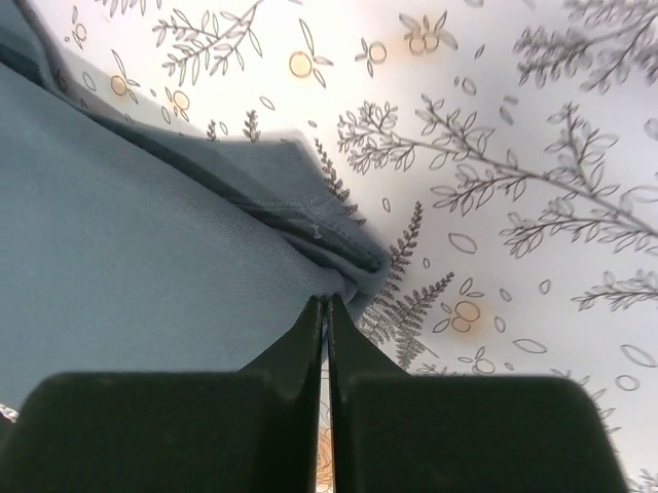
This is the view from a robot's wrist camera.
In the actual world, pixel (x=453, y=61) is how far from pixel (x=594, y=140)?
4.6 cm.
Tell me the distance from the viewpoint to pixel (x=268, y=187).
16.0 cm.
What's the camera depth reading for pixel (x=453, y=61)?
12.0 cm.
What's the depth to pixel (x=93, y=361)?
23.4 cm.
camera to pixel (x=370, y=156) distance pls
14.1 cm.
